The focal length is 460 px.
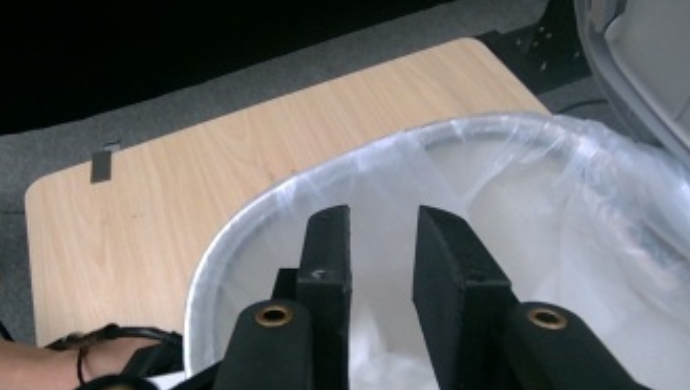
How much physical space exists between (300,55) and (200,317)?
1.436 m

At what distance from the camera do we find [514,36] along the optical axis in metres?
1.725

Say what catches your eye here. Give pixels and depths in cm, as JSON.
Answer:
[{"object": "liner", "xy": [628, 273], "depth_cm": 20.3}]

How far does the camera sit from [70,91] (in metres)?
1.166

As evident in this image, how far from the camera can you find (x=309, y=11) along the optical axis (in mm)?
1331

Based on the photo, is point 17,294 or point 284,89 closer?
point 17,294

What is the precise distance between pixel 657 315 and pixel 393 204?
125 millimetres

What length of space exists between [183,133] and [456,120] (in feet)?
1.336

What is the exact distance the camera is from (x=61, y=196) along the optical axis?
493mm

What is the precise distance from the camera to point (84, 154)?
136.5 centimetres

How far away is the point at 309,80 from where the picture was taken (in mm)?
1454

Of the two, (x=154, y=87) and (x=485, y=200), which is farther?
(x=154, y=87)

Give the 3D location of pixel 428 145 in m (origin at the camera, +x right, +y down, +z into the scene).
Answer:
(0.040, -0.023, 0.220)

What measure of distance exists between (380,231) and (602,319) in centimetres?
12.0

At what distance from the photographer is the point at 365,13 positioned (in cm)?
144.6

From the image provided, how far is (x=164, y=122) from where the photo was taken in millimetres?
1375

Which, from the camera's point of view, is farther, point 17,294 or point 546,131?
point 17,294

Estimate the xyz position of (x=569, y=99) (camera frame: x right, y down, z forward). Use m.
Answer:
(0.780, -0.331, 1.606)
